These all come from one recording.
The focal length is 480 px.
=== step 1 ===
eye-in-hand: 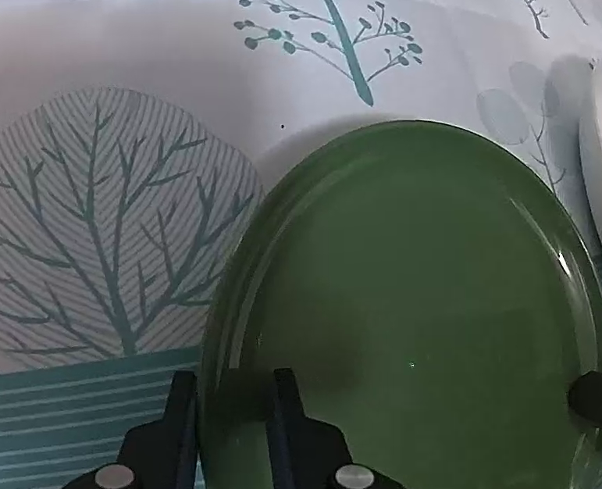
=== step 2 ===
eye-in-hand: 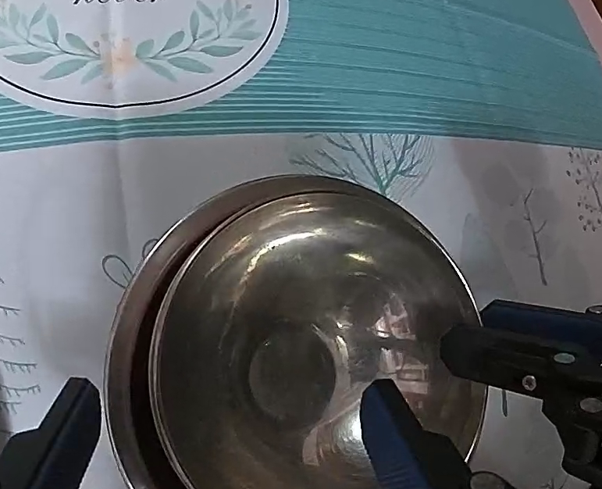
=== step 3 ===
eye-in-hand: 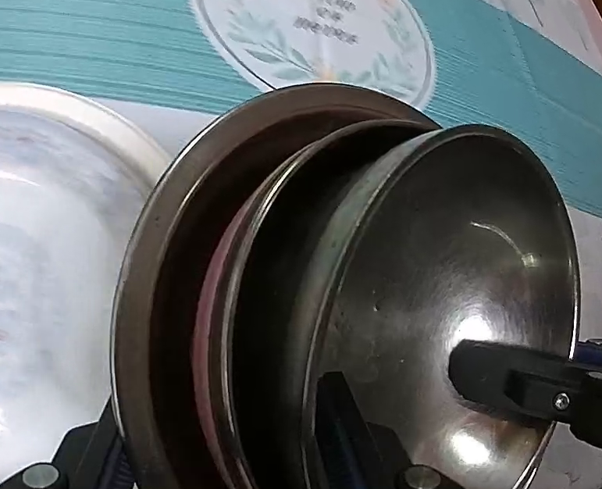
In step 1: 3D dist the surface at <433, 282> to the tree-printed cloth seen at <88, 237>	0.107 meters
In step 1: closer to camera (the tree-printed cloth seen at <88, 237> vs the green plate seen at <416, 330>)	The tree-printed cloth
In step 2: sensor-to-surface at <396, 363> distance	0.174 meters
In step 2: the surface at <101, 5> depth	0.215 meters
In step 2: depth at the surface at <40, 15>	0.200 meters
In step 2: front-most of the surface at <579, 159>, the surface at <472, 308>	The surface at <472, 308>
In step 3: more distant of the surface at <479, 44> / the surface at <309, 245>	The surface at <479, 44>
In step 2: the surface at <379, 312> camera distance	0.174 meters
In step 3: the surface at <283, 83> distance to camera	0.289 meters
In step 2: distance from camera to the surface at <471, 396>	0.170 meters
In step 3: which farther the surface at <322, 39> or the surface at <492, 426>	The surface at <322, 39>
